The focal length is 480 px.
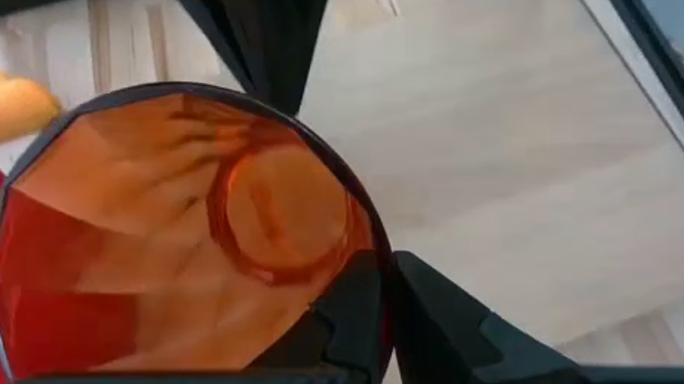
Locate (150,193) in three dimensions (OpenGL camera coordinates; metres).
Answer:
(-0.047, 0.000, -0.117)

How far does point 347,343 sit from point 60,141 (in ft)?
0.29

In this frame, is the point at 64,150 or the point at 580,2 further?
the point at 580,2

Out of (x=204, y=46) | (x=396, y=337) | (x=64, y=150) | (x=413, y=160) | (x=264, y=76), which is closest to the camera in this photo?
(x=396, y=337)

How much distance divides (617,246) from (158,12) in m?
0.33

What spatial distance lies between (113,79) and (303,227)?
27.5cm

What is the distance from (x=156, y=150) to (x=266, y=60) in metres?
0.06

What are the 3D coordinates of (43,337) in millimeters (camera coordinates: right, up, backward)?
(-67, -33, -107)

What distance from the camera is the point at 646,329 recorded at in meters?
0.25

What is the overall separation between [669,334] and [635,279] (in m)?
0.06

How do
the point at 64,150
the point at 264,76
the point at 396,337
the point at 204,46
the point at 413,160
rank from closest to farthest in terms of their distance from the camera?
the point at 396,337
the point at 64,150
the point at 264,76
the point at 413,160
the point at 204,46

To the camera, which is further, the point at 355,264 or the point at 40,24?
the point at 40,24

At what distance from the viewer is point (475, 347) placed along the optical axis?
63mm

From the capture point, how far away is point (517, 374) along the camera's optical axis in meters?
0.06

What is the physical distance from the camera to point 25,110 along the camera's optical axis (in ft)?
0.96

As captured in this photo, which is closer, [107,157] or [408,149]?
[107,157]

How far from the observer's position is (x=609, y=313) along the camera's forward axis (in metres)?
0.21

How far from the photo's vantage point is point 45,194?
0.362 ft

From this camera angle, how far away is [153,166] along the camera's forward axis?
11.6 cm

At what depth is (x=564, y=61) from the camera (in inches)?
10.36

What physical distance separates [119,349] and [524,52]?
247 millimetres

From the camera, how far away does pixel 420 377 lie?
7.6 centimetres

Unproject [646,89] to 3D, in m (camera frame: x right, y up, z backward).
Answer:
(0.161, 0.054, -0.253)
